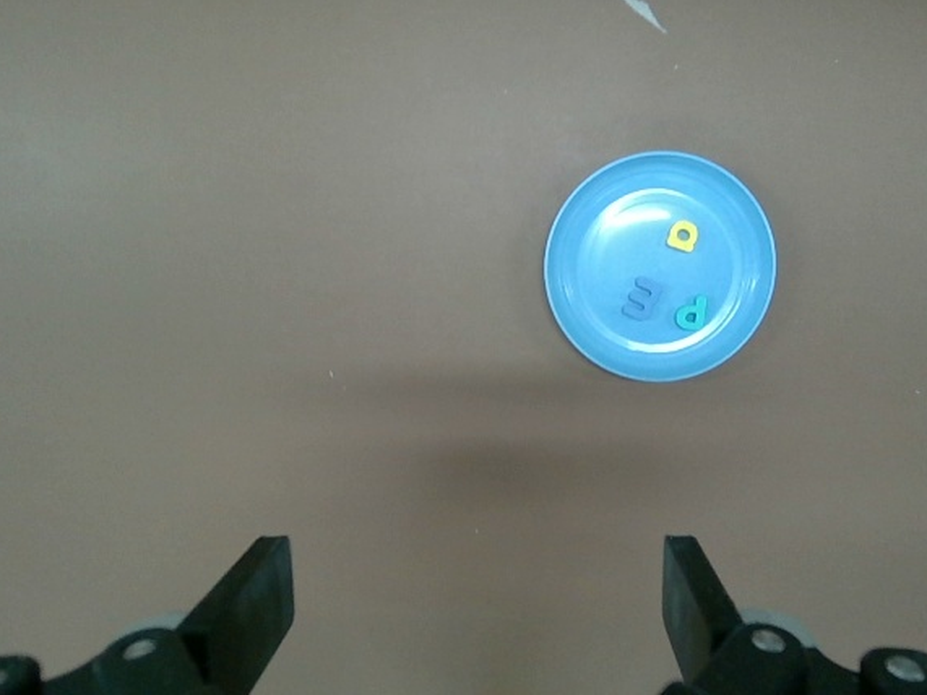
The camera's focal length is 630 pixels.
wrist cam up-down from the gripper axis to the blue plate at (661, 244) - up by 8.8 cm
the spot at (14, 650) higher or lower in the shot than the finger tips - lower
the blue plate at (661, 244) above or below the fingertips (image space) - above
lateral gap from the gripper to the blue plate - right by 13.4 cm
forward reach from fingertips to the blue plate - 39.6 cm
